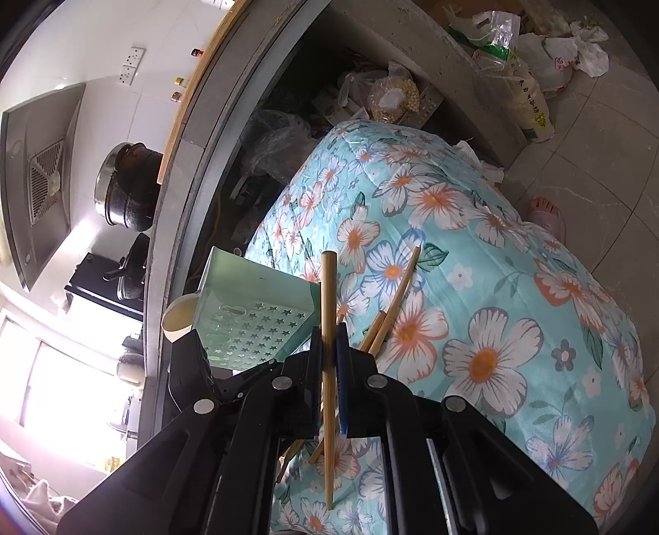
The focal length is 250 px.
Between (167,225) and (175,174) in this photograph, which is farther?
(167,225)

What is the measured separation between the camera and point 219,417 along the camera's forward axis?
0.213ft

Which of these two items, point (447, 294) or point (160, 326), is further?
point (160, 326)

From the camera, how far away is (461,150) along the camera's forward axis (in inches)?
17.14

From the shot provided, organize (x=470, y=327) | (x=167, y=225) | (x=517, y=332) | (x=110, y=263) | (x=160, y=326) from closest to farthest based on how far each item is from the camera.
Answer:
(x=517, y=332) < (x=470, y=327) < (x=167, y=225) < (x=160, y=326) < (x=110, y=263)

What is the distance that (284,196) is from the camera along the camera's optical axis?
0.482 metres

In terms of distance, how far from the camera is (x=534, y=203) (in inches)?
18.83

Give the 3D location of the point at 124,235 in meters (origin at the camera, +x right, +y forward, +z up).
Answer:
(-1.115, 1.061, 0.203)

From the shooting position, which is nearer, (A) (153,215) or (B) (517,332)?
(B) (517,332)

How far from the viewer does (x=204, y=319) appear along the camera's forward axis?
250 millimetres

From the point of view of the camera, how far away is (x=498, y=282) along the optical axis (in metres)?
0.130

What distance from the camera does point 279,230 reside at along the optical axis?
463 mm

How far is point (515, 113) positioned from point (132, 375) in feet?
7.502

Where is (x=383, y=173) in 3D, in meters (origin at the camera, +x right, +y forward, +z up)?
(0.063, 0.260, 0.108)

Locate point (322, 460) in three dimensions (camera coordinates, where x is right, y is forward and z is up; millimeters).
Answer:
(-4, 204, -190)

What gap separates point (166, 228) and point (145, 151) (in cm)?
35.4

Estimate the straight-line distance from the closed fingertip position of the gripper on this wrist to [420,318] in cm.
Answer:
8.0

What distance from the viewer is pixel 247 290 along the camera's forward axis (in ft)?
0.795

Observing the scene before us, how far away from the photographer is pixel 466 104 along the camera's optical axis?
0.448 metres

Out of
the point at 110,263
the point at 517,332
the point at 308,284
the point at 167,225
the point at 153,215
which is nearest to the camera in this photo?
the point at 517,332

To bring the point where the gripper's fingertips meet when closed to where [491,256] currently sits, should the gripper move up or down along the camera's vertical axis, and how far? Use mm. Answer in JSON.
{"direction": "up", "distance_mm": 47}

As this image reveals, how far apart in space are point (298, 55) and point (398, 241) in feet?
2.891

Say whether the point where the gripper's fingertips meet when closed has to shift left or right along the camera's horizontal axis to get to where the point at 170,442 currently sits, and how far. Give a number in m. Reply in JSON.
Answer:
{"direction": "left", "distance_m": 0.045}

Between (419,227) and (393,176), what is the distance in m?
0.086

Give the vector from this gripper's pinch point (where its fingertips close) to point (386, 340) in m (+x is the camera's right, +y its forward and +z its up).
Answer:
(0.047, 0.066, -0.019)

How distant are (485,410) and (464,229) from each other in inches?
4.88

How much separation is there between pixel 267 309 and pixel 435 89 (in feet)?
1.959
